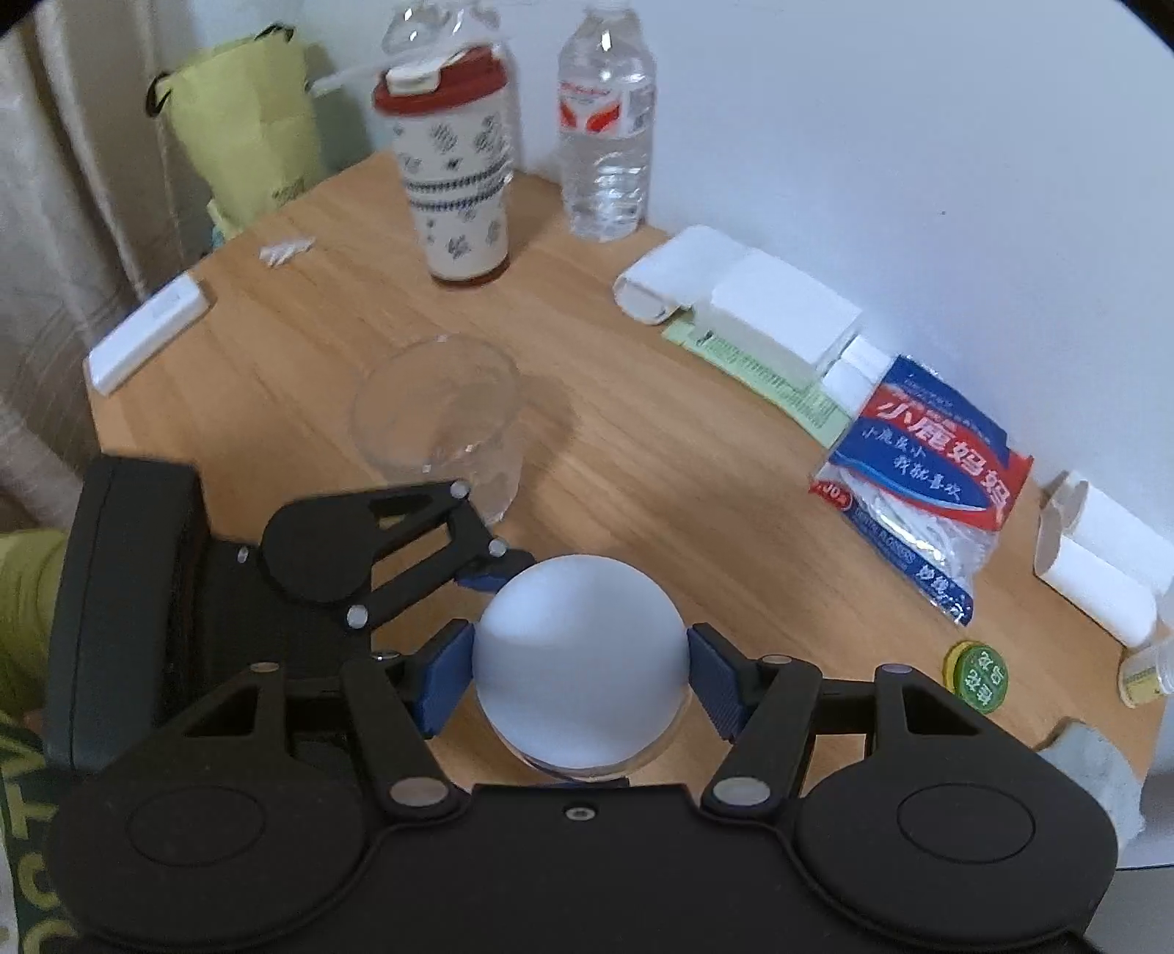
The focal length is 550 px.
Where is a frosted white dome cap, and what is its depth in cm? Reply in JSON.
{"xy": [580, 661], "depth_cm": 12.5}
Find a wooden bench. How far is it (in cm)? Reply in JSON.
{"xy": [661, 470], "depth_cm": 32.2}
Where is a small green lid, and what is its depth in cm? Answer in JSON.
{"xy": [976, 676], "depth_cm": 23.9}
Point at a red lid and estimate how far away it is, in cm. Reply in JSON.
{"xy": [469, 82], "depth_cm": 25.2}
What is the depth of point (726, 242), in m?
0.37
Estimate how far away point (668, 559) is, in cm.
29.5
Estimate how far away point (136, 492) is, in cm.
10.5
